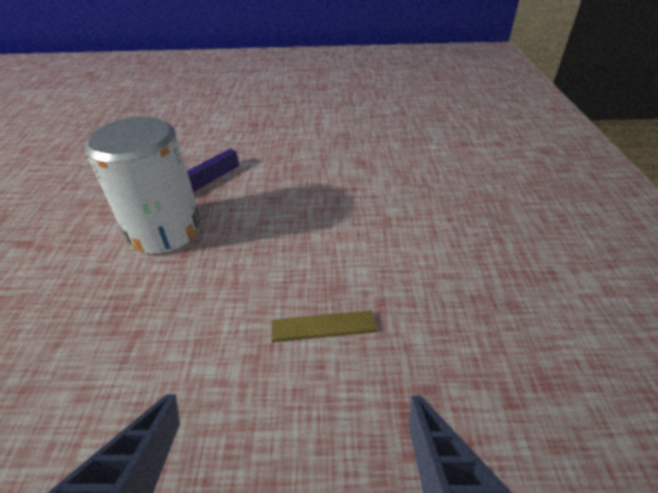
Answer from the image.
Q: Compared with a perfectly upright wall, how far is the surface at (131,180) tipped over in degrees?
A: Around 0°
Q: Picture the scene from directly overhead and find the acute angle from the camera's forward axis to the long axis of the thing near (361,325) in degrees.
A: Around 85°
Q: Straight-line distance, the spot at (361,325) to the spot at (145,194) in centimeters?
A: Around 21.3 cm
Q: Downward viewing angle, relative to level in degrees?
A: Around 43°
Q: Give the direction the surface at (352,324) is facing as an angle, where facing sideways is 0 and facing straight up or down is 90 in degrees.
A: Around 89°
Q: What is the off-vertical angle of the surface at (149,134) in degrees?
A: Around 90°
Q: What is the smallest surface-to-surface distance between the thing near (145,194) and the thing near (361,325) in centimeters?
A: Around 13.1 cm
